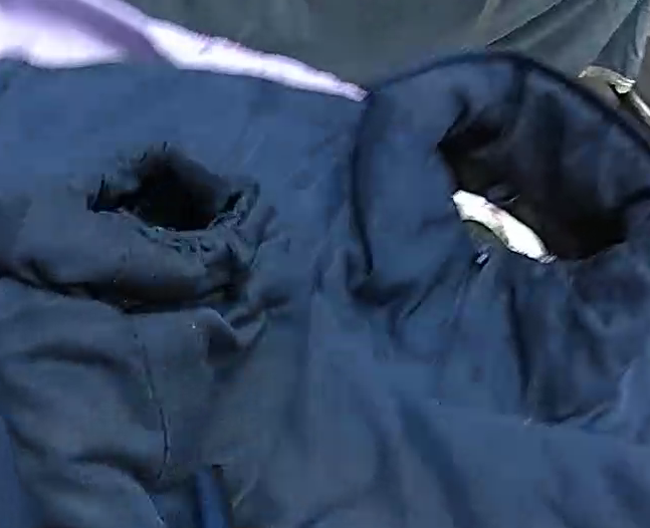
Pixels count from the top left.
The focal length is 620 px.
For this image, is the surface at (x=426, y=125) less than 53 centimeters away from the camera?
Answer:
Yep
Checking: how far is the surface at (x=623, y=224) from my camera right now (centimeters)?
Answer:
28.2 centimeters
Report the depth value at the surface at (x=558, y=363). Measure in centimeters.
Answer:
26.0 centimeters
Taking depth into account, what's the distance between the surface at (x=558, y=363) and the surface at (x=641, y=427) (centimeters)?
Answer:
5.1 centimeters
